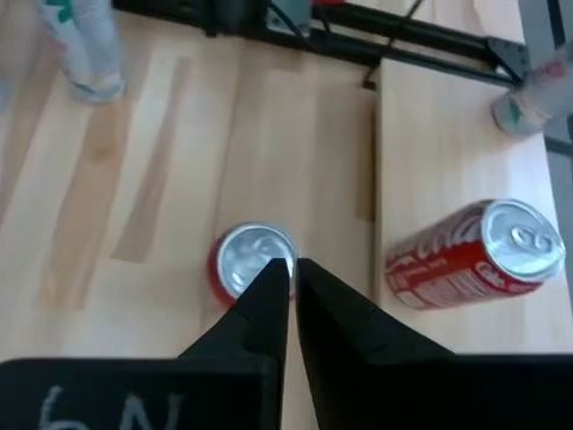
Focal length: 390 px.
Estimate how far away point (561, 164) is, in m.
1.59
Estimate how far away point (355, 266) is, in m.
0.39
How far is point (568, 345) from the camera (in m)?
0.36
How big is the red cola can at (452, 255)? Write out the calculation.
Actual size: about 12.9 cm
Endpoints: (384, 267), (561, 238)
Apparent size = sqrt((561 - 384)^2 + (267 - 238)^2) = 179 px
